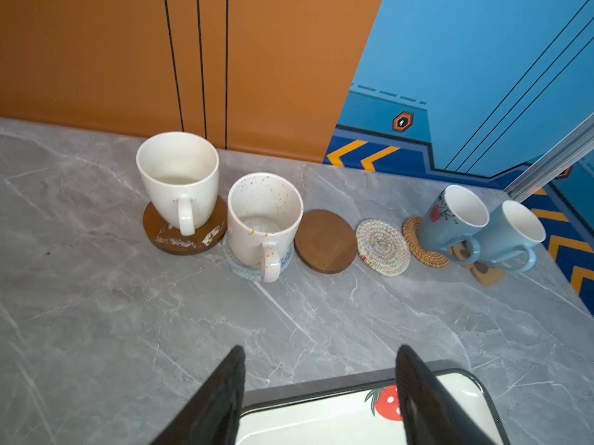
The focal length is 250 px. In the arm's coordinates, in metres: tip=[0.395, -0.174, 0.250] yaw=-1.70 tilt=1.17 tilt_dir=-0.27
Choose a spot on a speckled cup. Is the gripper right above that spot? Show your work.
Speckled cup: pixel (263, 220)
Where the gripper would land: (252, 410)
Error right in the picture ≈ -0.020 m, ignoring height (the point only appears right of the landing spot because of the viewpoint)
Error up in the picture ≈ 0.227 m
Picture right, in the arm's axes = (cos(yaw), sin(yaw)) = (cos(-1.70), sin(-1.70)) = (-0.129, -0.992)
Picture up, in the arm's axes = (-sin(yaw), cos(yaw)) = (0.992, -0.129)
Move = error right × picture right + error up × picture up = -0.020 × (-0.129, -0.992) + 0.227 × (0.992, -0.129) = (0.228, -0.009) m
Target = tip + move = (0.395, -0.174) + (0.228, -0.009) = (0.623, -0.183) m
Distance to move = √(0.228² + (-0.009)²) = 0.228 m
Lined up (within 0.02 m)? 0.228 ≥ 0.02, so no
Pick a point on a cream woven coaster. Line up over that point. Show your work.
Cream woven coaster: pixel (382, 247)
Where the gripper would land: (252, 410)
Error right in the picture ≈ 0.190 m
Error up in the picture ≈ 0.222 m
Picture right, in the arm's axes = (cos(yaw), sin(yaw)) = (cos(-1.70), sin(-1.70)) = (-0.129, -0.992)
Picture up, in the arm's axes = (-sin(yaw), cos(yaw)) = (0.992, -0.129)
Move = error right × picture right + error up × picture up = 0.190 × (-0.129, -0.992) + 0.222 × (0.992, -0.129) = (0.196, -0.217) m
Target = tip + move = (0.395, -0.174) + (0.196, -0.217) = (0.591, -0.391) m
Distance to move = √(0.196² + (-0.217)²) = 0.292 m
Lined up to begin with (within 0.02 m)? 0.292 ≥ 0.02, so no
